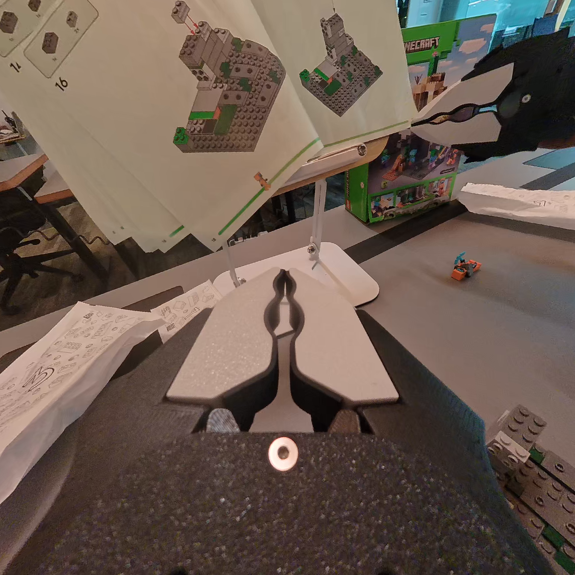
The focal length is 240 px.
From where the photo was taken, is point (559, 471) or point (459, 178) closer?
point (559, 471)

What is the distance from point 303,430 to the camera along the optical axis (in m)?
0.224

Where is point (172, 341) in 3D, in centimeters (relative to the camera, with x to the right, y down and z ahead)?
(-3.8, 1.8, 7.9)

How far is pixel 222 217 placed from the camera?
19.3cm

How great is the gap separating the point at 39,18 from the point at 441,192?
0.568m

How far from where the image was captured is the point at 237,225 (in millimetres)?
196

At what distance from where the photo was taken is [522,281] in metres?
0.320

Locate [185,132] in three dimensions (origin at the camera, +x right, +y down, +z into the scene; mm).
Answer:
(-73, -112, 173)

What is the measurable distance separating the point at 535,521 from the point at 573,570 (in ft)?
0.072

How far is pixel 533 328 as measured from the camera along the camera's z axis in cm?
26.9

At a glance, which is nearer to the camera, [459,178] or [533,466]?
[533,466]

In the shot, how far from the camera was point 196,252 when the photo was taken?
1.873 meters

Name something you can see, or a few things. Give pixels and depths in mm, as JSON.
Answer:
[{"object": "green lego box", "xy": [404, 186], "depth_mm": 451}, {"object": "white stand", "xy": [348, 280], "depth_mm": 363}, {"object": "open instruction booklet", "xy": [217, 93], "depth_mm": 170}]

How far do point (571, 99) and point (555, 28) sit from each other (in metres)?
5.518

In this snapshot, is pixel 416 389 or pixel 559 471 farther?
pixel 559 471

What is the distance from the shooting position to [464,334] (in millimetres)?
275

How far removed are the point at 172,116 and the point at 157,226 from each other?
79 mm

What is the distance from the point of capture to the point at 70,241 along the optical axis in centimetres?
148.2
